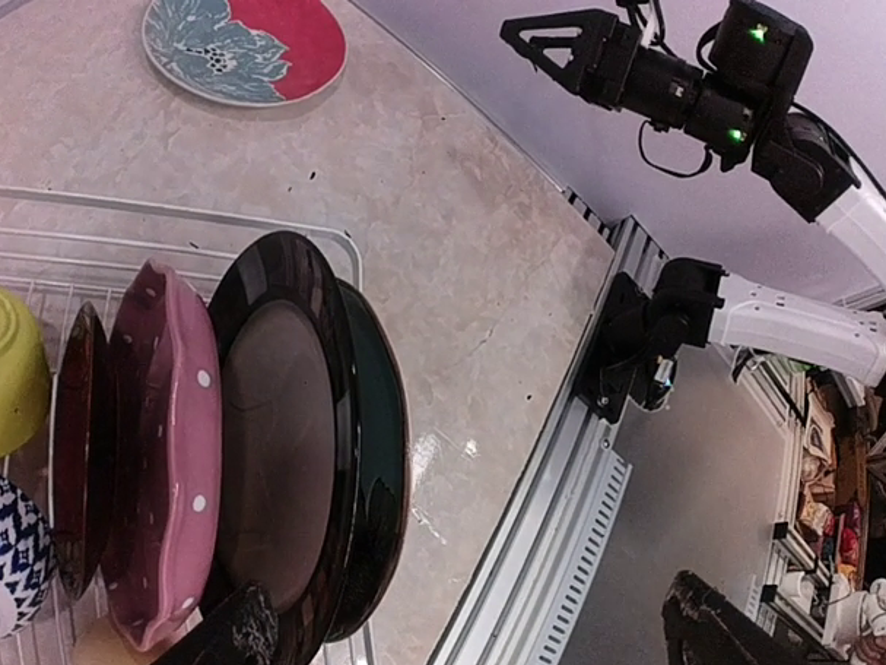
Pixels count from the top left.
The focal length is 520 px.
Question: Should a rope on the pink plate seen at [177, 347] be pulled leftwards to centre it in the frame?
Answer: no

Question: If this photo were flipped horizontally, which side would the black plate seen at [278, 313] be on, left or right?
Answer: right

